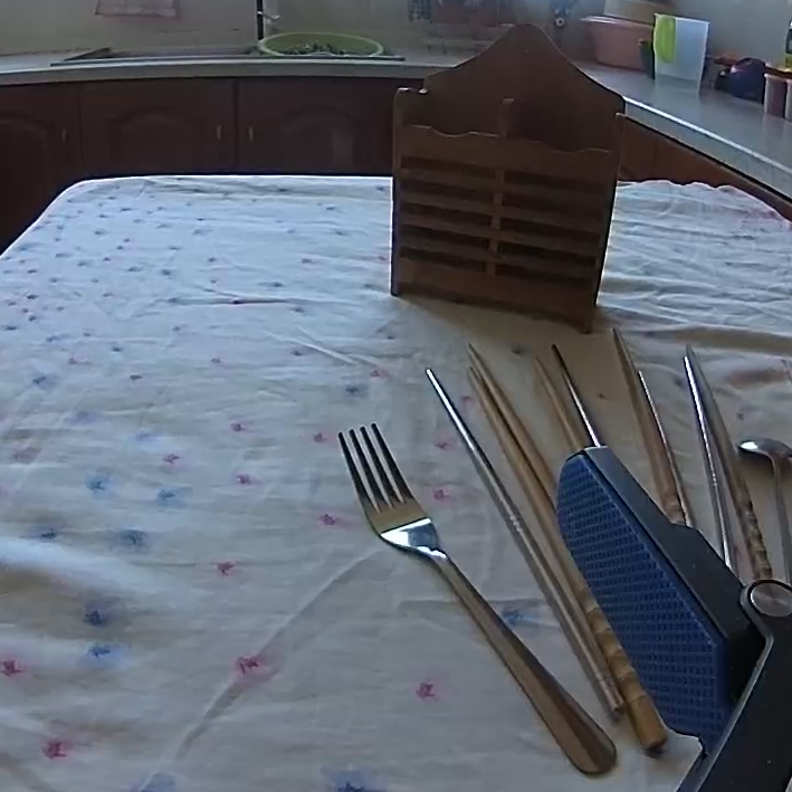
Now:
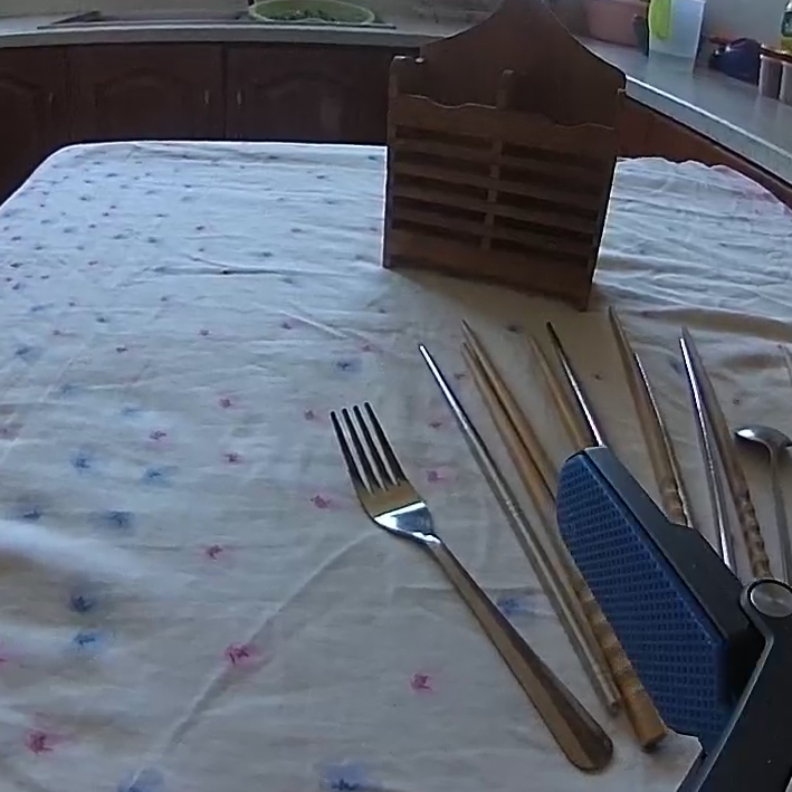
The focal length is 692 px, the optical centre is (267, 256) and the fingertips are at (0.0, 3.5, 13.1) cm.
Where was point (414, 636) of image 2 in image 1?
[420, 646]
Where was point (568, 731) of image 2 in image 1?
[571, 735]
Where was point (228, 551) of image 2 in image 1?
[239, 567]
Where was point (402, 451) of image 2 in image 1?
[409, 471]
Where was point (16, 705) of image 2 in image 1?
[32, 712]
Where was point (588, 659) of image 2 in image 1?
[591, 667]
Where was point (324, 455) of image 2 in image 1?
[333, 475]
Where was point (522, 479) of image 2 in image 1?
[526, 495]
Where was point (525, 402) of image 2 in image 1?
[530, 422]
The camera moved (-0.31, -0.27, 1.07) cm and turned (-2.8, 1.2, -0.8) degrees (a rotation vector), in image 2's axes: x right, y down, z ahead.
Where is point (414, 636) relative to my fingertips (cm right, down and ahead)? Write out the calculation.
Match in image 1: (420, 646)
Lens distortion: too large to triangulate
Estimated depth ≈ 19.5 cm
Right of the camera ≈ 4.8 cm
Down from the camera ≈ 12.2 cm
From the fingertips = (right, down, depth) - fingertips = (4.8, 12.2, 19.5) - (0.0, 3.5, 13.1) = (4.8, 8.7, 6.4) cm
Between the fingers? no
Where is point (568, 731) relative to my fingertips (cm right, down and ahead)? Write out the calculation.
Match in image 1: (571, 735)
Lens distortion: large, but it mostly cancels out here
With the camera's turn undone = (571, 735) rotated by (2.8, -1.2, 0.8) degrees = (538, 687)
Shift in y = 687 - 731 = -44 px
Pixels from centre = 687 - 256 = 431 px
Depth = (focal length * move down - pixels from centre * move ahead) / shift = (692 * (-0.27) - 431 * 1.07) / (-44) = (-186.84 - 461.17) / (-44) = -648.01 / (-44) = 14.7 cm
Right of the camera ≈ 8.5 cm
Down from the camera ≈ 13.4 cm
From the fingertips = (right, down, depth) - fingertips = (8.5, 13.4, 14.7) - (0.0, 3.5, 13.1) = (8.5, 9.9, 1.6) cm
Between the fingers? no
